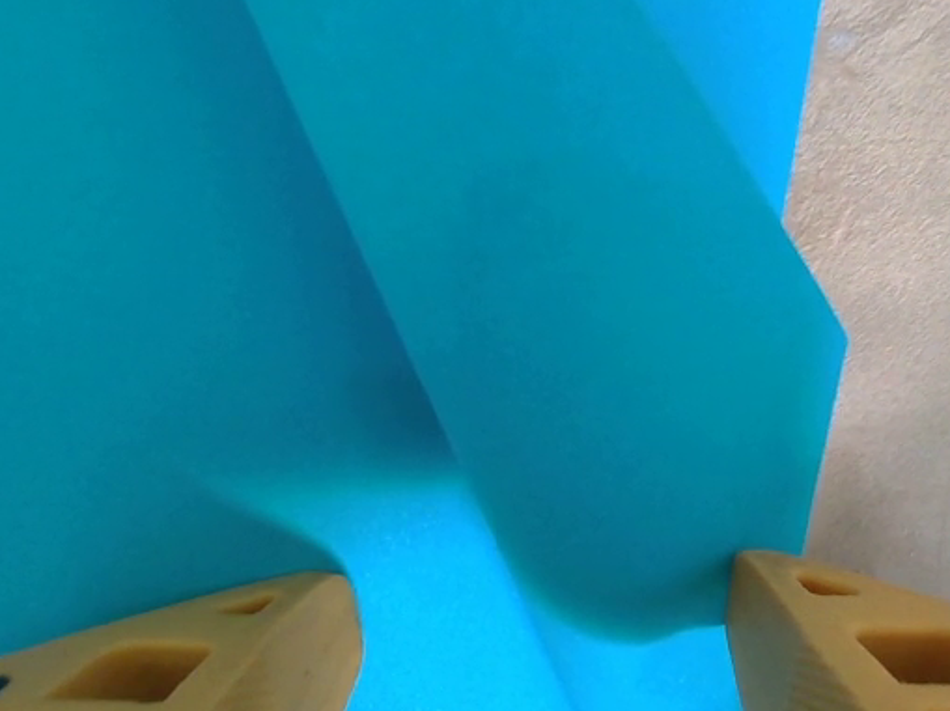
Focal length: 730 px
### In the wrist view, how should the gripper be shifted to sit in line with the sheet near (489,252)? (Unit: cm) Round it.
0 centimetres to the left, then 4 centimetres up

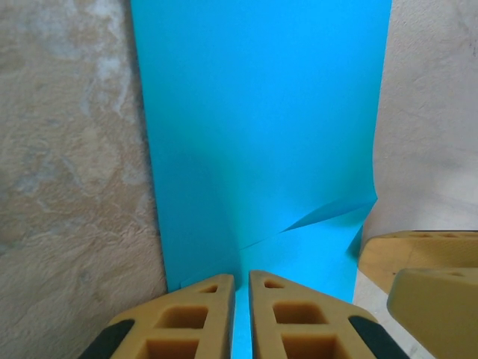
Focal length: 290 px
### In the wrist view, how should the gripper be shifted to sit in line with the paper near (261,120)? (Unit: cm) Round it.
1 centimetre to the right, then 5 centimetres up

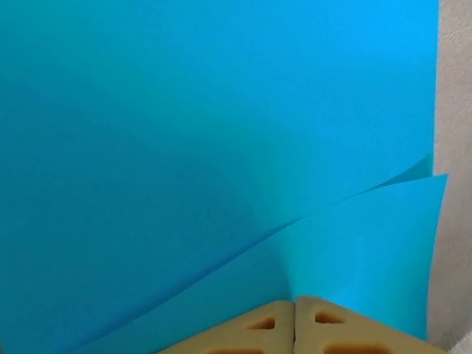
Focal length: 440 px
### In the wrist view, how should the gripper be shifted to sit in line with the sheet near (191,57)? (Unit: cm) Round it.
2 centimetres to the left, then 6 centimetres up

